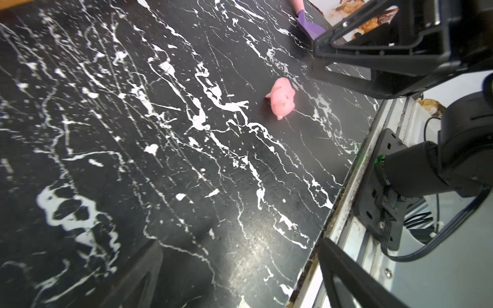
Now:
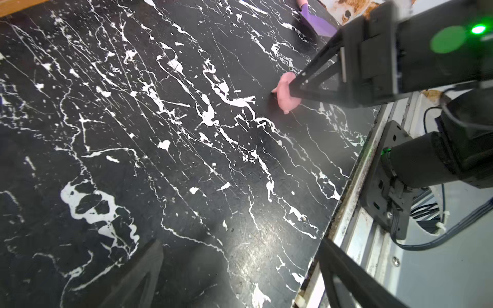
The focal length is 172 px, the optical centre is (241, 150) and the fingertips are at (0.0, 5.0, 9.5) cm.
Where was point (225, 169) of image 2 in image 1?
[214, 175]
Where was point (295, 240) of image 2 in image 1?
[284, 250]
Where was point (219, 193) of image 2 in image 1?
[207, 199]
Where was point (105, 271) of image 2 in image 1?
[80, 282]
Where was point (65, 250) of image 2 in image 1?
[39, 258]
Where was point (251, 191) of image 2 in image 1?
[240, 198]
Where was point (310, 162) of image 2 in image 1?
[302, 169]
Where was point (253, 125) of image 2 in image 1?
[245, 130]
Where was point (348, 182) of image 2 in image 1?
[341, 190]
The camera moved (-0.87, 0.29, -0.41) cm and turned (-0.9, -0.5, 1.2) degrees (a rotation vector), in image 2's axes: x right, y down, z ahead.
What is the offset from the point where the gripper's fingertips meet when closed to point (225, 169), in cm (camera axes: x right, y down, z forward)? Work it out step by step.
In image 1: (214, 175)
Lens distortion: small
Corrected for the turn = (214, 175) rotated by (0.9, 0.5, -1.2) degrees = (216, 173)
Shift in x = 216 − 225 = -9 px, too small to triangulate
Estimated depth ≈ 18.3 cm
Right of the camera = (x − centre x) × depth ÷ focal length = (225 − 241) × 18.3 ÷ 172 = -1.7 cm
Down from the camera = (y − centre y) × depth ÷ focal length = (169 − 150) × 18.3 ÷ 172 = 2.0 cm
From the fingertips = (right, down, depth) − fingertips = (-1.7, 2.0, 18.3) − (0.0, 5.0, 9.5) = (-1.7, -3.0, 8.8) cm
Between the fingers? no
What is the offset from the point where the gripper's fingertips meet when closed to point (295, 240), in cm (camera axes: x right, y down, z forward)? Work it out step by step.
In image 1: (284, 250)
Lens distortion: small
Corrected for the turn = (284, 250) rotated by (0.9, 0.5, -1.2) degrees = (287, 246)
Shift in x = 287 − 295 = -8 px, too small to triangulate
Estimated depth ≈ 18.1 cm
Right of the camera ≈ 5.7 cm
Down from the camera ≈ 8.9 cm
From the fingertips = (right, down, depth) − fingertips = (5.7, 8.9, 18.1) − (0.0, 5.0, 9.5) = (5.7, 3.9, 8.6) cm
Between the fingers? no
